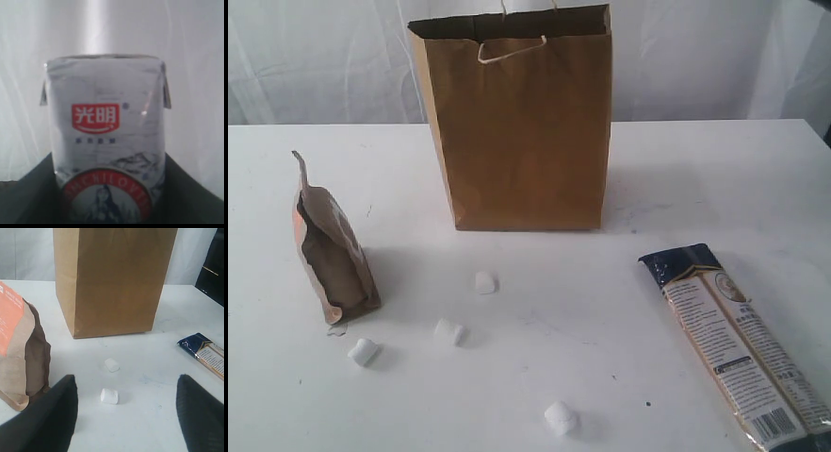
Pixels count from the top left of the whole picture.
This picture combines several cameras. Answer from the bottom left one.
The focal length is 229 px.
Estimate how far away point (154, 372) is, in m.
0.488
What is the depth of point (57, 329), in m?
0.539
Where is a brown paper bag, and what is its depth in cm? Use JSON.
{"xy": [113, 277], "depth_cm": 47.2}
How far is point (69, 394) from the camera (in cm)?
10.3
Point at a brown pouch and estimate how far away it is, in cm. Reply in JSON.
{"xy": [10, 347], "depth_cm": 29.8}
